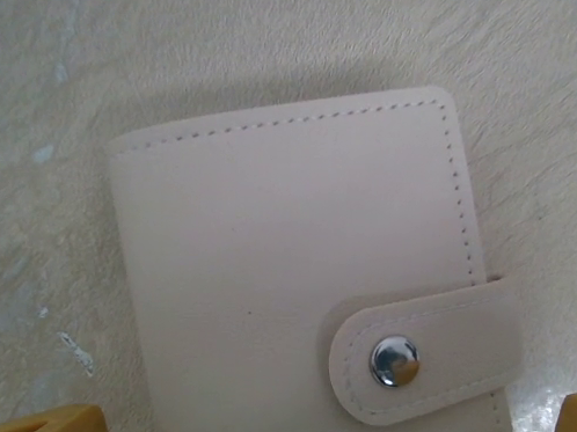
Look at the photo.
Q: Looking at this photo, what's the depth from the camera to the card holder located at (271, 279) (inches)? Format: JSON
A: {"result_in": 3.4}
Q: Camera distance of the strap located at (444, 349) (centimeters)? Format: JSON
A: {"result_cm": 8.7}
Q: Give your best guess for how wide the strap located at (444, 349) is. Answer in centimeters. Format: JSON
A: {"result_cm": 2.2}
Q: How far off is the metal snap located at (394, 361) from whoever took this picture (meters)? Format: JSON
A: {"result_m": 0.083}
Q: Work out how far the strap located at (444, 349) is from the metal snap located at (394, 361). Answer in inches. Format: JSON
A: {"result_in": 0.4}
